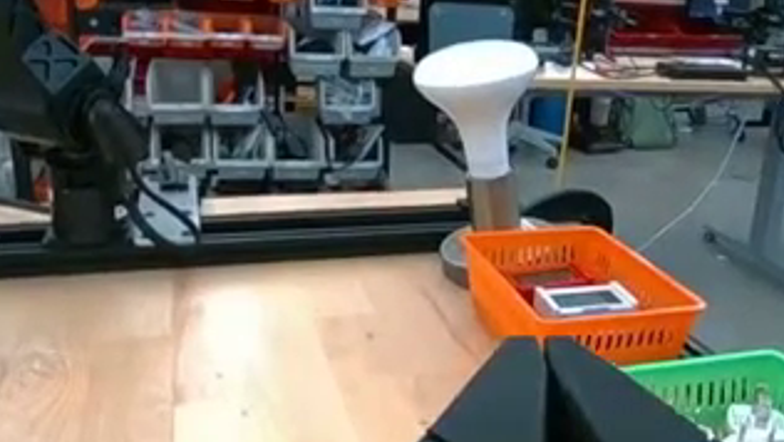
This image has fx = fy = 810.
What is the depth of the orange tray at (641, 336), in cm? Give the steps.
Real size: about 15.3 cm
Edge pixels: (471, 265), (698, 316)
Apparent size = sqrt((698 - 471)^2 + (316 - 265)^2) = 233 px
Depth = focal length * real size / apparent size = 810 * 15.3 / 233 = 53.2 cm
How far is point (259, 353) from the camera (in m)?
0.518
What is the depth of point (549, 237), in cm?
60.4
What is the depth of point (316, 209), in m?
0.751
